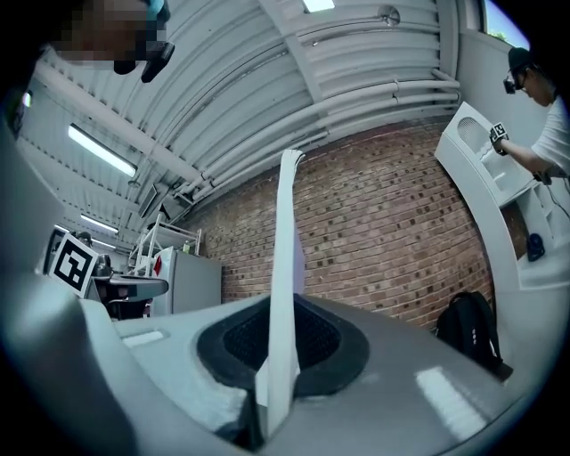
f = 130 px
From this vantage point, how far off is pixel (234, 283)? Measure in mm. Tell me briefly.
Pixel (234, 283) has a depth from the camera of 1241 millimetres.

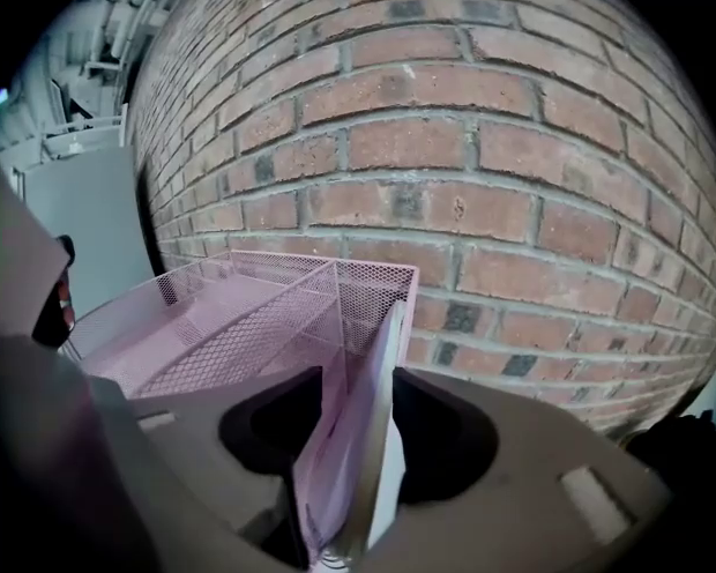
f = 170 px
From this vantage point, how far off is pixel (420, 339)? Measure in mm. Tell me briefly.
Pixel (420, 339) has a depth from the camera of 211 millimetres.

